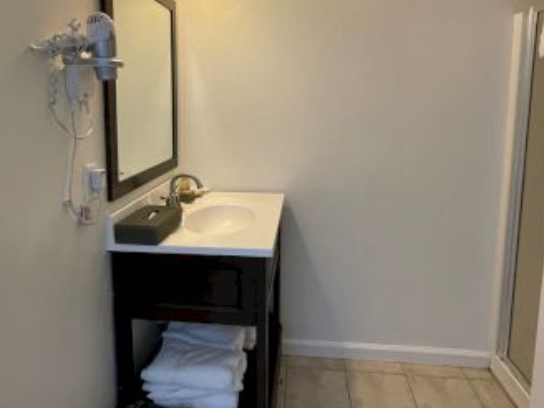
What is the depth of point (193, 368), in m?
1.54
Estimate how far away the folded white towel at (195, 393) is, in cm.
152.1
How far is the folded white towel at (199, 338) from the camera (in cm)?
172.7
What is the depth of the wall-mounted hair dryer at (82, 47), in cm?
107.0
